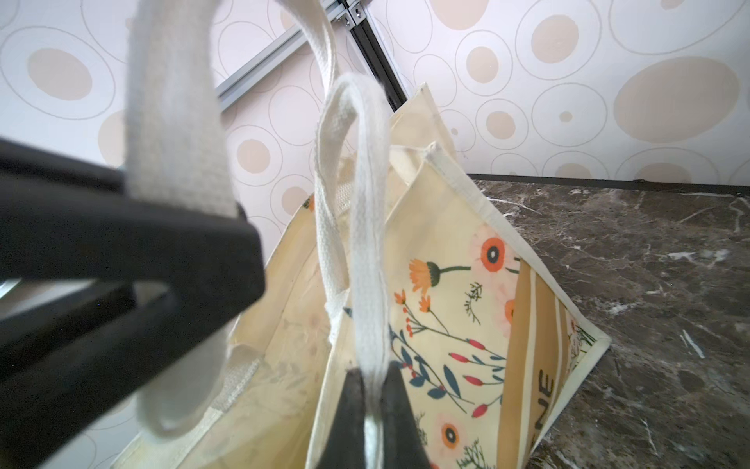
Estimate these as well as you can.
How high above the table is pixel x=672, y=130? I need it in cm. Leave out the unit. 5.9
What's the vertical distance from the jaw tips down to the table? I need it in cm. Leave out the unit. 28.4
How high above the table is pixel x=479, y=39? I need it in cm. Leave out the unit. 24.3
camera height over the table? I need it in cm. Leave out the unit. 36.7
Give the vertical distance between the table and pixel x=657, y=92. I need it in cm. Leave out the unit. 11.1
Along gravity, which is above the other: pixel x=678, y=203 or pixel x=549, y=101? pixel x=549, y=101
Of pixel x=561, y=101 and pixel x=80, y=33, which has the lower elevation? pixel x=561, y=101
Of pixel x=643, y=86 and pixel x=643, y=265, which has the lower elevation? pixel x=643, y=265
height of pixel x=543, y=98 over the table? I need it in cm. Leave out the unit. 12.9
